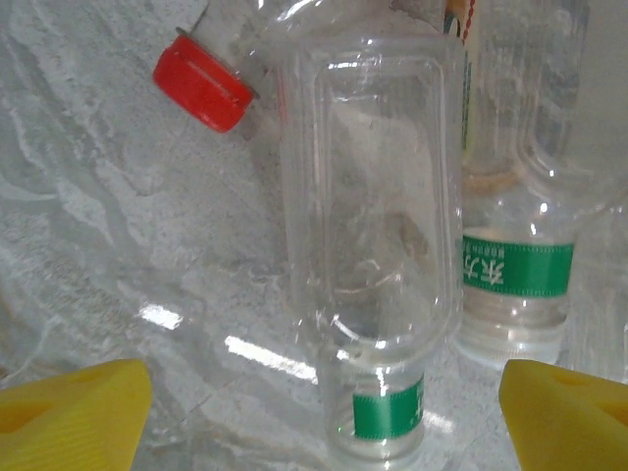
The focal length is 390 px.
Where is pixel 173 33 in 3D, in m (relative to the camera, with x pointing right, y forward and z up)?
(-0.058, 0.152, 0.081)

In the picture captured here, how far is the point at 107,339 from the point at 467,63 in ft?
0.655

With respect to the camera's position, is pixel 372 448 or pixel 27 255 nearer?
pixel 372 448

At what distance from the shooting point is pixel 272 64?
15.7 cm

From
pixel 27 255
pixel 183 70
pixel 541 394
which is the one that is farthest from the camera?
pixel 27 255

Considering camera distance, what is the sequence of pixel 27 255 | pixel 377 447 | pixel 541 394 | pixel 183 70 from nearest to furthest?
pixel 541 394 < pixel 183 70 < pixel 377 447 < pixel 27 255

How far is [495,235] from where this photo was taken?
0.447 feet

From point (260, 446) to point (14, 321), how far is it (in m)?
0.126

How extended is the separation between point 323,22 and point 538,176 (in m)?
0.117

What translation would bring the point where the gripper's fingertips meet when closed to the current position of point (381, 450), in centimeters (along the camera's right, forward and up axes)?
(2.2, 4.8, -4.4)

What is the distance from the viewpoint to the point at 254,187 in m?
0.166

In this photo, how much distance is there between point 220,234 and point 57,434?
4.31 inches

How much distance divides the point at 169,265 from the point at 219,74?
0.291ft

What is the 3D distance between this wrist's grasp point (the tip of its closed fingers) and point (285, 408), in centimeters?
10.5

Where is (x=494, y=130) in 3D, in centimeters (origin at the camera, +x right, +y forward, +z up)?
(7.8, 17.0, 4.7)

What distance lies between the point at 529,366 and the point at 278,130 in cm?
12.5

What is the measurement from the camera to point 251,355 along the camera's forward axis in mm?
179

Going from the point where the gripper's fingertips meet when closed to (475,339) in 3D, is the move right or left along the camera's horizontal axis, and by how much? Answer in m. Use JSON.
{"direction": "right", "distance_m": 0.058}

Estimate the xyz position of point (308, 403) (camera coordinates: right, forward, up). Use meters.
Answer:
(-0.005, 0.185, -0.081)

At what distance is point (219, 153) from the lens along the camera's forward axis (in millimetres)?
162

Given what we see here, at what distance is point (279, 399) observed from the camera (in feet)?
0.603

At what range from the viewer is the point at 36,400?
70 millimetres

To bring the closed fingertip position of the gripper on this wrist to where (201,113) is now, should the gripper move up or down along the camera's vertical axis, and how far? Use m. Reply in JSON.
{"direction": "up", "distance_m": 0.073}

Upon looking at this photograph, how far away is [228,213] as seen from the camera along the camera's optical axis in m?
0.167

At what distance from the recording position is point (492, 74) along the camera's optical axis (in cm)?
16.5

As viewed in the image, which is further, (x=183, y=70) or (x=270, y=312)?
(x=270, y=312)
